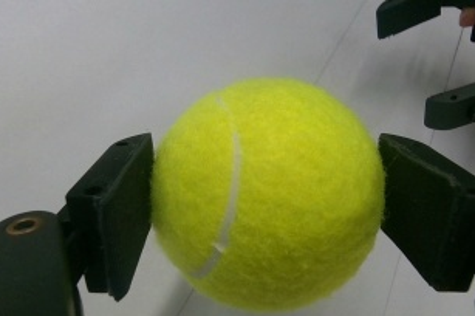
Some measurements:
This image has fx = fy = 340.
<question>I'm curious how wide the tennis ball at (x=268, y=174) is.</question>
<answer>Approximately 2.6 inches</answer>
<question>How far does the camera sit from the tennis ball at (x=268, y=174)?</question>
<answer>Approximately 3.1 inches</answer>
